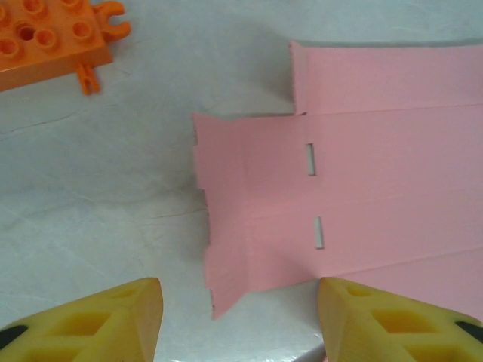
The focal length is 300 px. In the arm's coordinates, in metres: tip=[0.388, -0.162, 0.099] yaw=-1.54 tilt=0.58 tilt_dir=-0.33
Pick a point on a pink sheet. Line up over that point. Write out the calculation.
Pink sheet: at (391, 126)
Where the gripper would land: (207, 254)
Gap right in the picture ≈ 0.121 m
Gap up in the picture ≈ 0.080 m
Picture right, in the arm's axes = (cos(yaw), sin(yaw)) = (cos(-1.54), sin(-1.54)) = (0.031, -1.000)
Picture up, in the arm's axes = (-sin(yaw), cos(yaw)) = (1.000, 0.031)
Move = gap right × picture right + gap up × picture up = 0.121 × (0.031, -1.000) + 0.080 × (1.000, 0.031) = (0.084, -0.119) m
Goal = tip + move = (0.388, -0.162) + (0.084, -0.119) = (0.472, -0.281) m
Length of the move = √(0.084² + (-0.119)²) = 0.146 m
Lined up before moving (within 0.02 m)? 0.146 ≥ 0.02, so no
